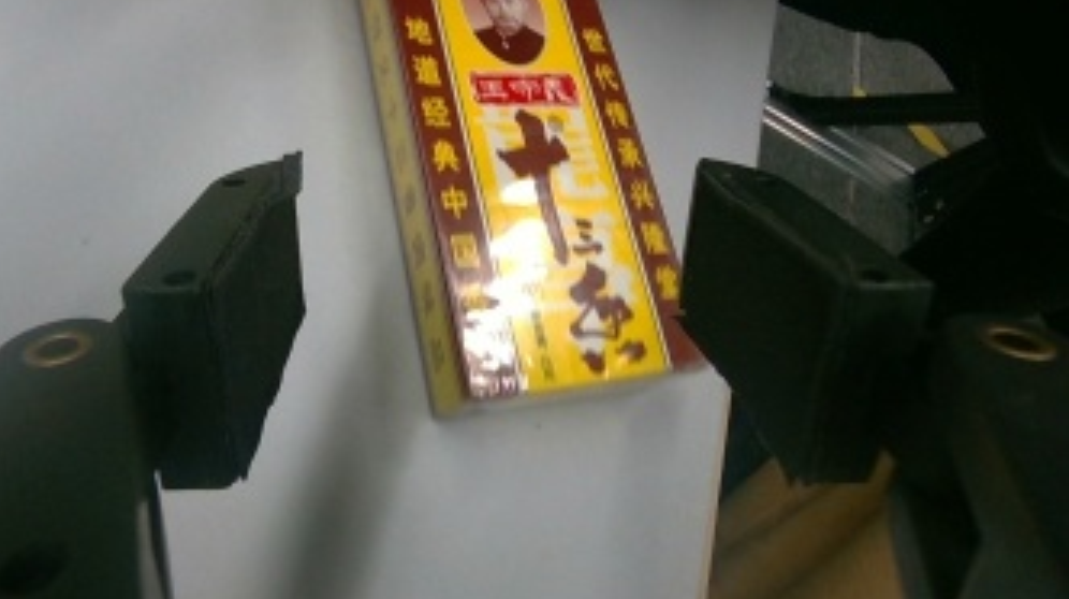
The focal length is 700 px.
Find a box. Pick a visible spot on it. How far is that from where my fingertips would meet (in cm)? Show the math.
Where the fingertips would meet: at (481, 214), depth ~ 10.8 cm
Box: at (539, 243), depth ~ 15.1 cm
Ahead = object depth - fingertip depth = 15.1 - 10.8 = 4.3 cm
Right of the fingertips ~ 1.4 cm
Down from the fingertips ~ 0.4 cm
Total distance = sqrt(ahead**2 + right**2 + down**2) = sqrt(4.3**2 + 1.4**2 + 0.4**2) = 4.5 cm
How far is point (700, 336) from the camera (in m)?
0.103
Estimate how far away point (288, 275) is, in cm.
9.9
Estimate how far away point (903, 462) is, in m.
0.073
